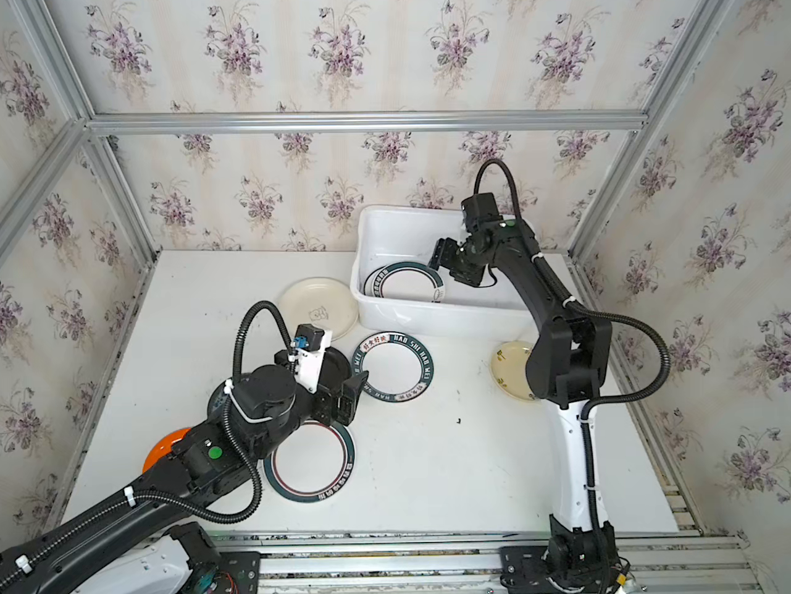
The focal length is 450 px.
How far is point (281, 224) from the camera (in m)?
1.219
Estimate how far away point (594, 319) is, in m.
0.623
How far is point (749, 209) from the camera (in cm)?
78.1
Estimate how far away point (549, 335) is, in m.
0.613
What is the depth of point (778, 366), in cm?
72.4
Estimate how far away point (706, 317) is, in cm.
87.0
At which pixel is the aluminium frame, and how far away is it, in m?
(640, 121), 0.988 m
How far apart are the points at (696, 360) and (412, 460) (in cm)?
59.3
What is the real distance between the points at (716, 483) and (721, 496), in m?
0.025
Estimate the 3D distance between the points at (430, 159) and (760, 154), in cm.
61.2
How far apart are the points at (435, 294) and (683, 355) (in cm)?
52.4
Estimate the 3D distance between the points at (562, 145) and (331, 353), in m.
0.732
